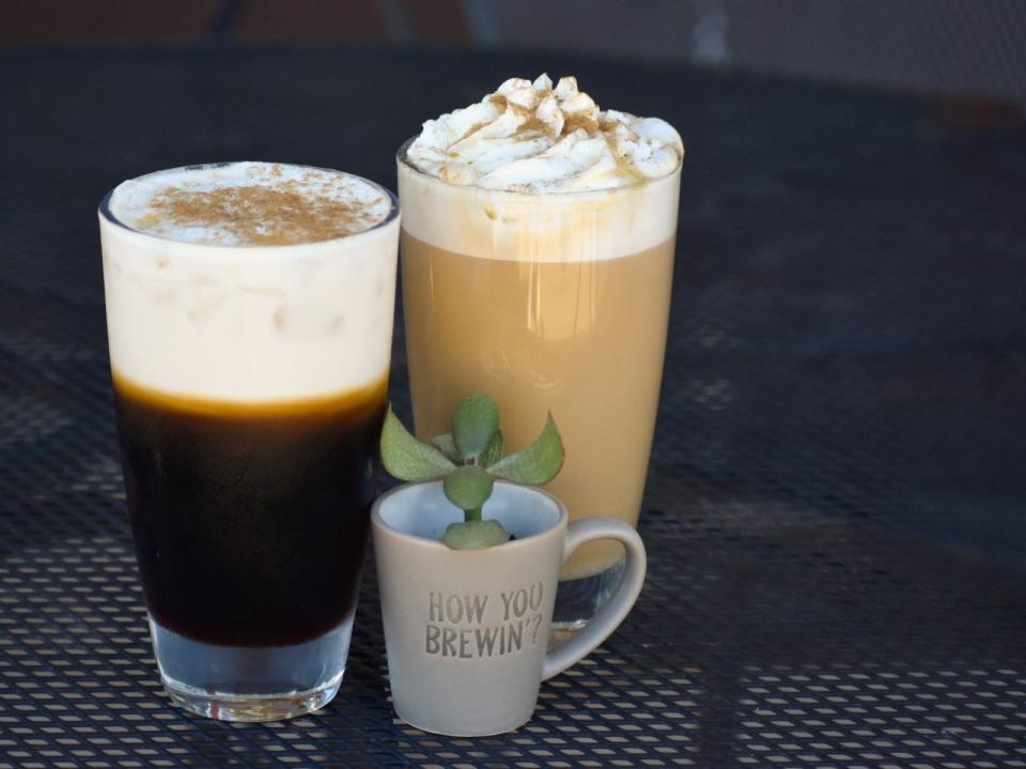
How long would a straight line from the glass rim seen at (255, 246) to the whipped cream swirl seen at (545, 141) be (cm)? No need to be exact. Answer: 13 centimetres
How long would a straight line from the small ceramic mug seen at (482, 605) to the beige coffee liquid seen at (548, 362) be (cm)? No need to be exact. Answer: 9 centimetres
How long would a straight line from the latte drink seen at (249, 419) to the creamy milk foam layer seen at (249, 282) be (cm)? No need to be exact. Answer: 4 centimetres
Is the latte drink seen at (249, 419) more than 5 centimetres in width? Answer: yes
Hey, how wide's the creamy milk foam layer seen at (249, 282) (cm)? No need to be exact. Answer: 8 centimetres
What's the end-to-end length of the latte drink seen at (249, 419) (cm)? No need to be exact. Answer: 16 centimetres
